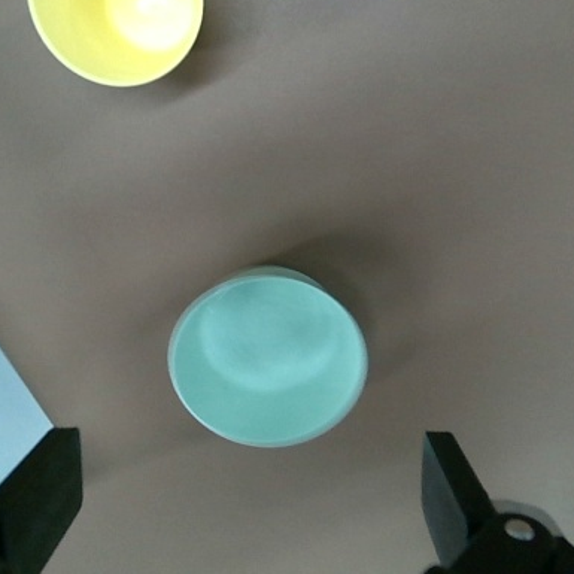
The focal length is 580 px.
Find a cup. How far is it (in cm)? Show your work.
Position in the image: (267, 361)
Edges: (204, 424), (330, 297)
Apparent size = sqrt((330 - 204)^2 + (424 - 297)^2) = 179 px
Physical size: about 11.7 cm
Distance = focal length * physical size / apparent size = 580 * 11.7 / 179 = 37.9 cm
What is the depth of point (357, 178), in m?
0.369
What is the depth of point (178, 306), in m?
0.395
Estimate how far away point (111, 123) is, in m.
0.354
